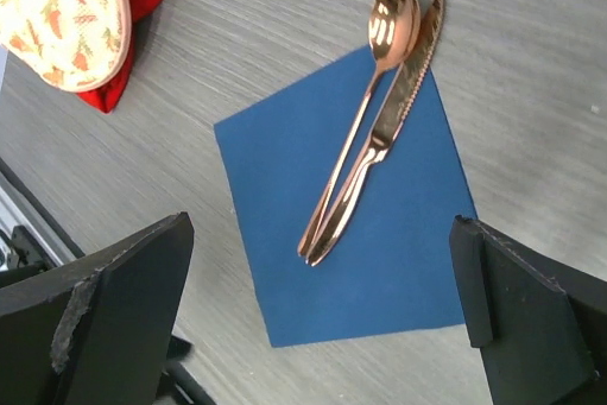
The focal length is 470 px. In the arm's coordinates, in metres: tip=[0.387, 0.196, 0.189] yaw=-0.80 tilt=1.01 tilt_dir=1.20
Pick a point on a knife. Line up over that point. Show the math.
Knife: pixel (397, 103)
Going straight down, the gripper lands at: (473, 202)
Gap right in the image ≈ -0.050 m
Gap up in the image ≈ 0.065 m
Image right, in the arm's axes = (cos(yaw), sin(yaw)) = (cos(-0.80), sin(-0.80)) = (0.697, -0.717)
Image up, in the arm's axes = (-sin(yaw), cos(yaw)) = (0.717, 0.697)
Move = gap right × image right + gap up × image up = -0.050 × (0.697, -0.717) + 0.065 × (0.717, 0.697) = (0.012, 0.081) m
Target = tip + move = (0.387, 0.196) + (0.012, 0.081) = (0.399, 0.277) m
Length of the move = √(0.012² + 0.081²) = 0.082 m
Lined up already (within 0.02 m)? 0.082 ≥ 0.02, so no
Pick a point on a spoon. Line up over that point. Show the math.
Spoon: pixel (394, 14)
Going straight down, the gripper lands at: (473, 202)
Gap right in the image ≈ -0.040 m
Gap up in the image ≈ 0.117 m
Image right, in the arm's axes = (cos(yaw), sin(yaw)) = (cos(-0.80), sin(-0.80)) = (0.697, -0.717)
Image up, in the arm's axes = (-sin(yaw), cos(yaw)) = (0.717, 0.697)
Move = gap right × image right + gap up × image up = -0.040 × (0.697, -0.717) + 0.117 × (0.717, 0.697) = (0.056, 0.110) m
Target = tip + move = (0.387, 0.196) + (0.056, 0.110) = (0.443, 0.306) m
Length of the move = √(0.056² + 0.110²) = 0.123 m
Lined up already (within 0.02 m)? 0.123 ≥ 0.02, so no
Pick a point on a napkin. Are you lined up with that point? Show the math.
Napkin: pixel (384, 279)
Going straight down, the gripper lands at: (473, 202)
Gap right in the image ≈ -0.064 m
Gap up in the image ≈ -0.058 m
Image right, in the arm's axes = (cos(yaw), sin(yaw)) = (cos(-0.80), sin(-0.80)) = (0.697, -0.717)
Image up, in the arm's axes = (-sin(yaw), cos(yaw)) = (0.717, 0.697)
Move = gap right × image right + gap up × image up = -0.064 × (0.697, -0.717) + (-0.058) × (0.717, 0.697) = (-0.086, 0.005) m
Target = tip + move = (0.387, 0.196) + (-0.086, 0.005) = (0.301, 0.201) m
Length of the move = √((-0.086)² + 0.005²) = 0.086 m
Lined up (within 0.02 m)? 0.086 ≥ 0.02, so no
